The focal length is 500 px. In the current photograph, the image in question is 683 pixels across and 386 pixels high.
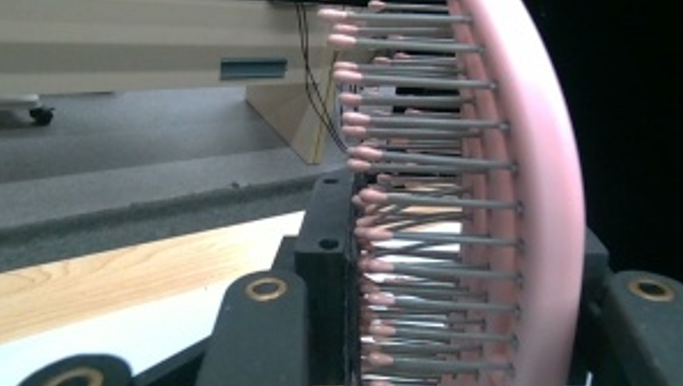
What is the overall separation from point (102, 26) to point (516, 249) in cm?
140.6

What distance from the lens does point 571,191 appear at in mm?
69

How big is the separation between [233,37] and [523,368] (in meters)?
1.499

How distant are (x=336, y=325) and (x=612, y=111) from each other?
1362 mm

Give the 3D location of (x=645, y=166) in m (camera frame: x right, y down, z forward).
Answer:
(0.751, -0.065, 1.179)

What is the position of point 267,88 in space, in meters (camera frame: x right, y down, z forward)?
(-0.292, -0.421, 2.021)

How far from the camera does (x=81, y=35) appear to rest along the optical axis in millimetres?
1253

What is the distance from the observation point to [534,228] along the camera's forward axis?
2.78 inches

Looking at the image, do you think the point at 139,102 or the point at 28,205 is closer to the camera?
the point at 28,205

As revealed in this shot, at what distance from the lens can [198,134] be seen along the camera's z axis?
1.910m

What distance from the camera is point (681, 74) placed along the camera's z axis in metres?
1.055

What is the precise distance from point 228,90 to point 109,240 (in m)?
1.101

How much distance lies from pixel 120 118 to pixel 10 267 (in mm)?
809

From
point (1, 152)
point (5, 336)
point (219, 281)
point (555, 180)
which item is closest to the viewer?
point (555, 180)

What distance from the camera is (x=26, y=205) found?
1414 millimetres

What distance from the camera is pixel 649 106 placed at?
1.140 meters

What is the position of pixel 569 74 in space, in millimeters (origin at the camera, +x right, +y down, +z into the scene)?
(629, -327, 1328)

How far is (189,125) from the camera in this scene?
195.2 cm

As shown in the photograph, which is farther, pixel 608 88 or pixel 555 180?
pixel 608 88

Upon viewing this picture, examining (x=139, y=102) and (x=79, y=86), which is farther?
(x=139, y=102)

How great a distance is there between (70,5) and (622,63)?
133.9 centimetres

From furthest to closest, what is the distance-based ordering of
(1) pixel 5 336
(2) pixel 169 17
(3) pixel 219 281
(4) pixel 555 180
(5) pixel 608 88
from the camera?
(2) pixel 169 17 → (5) pixel 608 88 → (3) pixel 219 281 → (1) pixel 5 336 → (4) pixel 555 180

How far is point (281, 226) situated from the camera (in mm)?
554
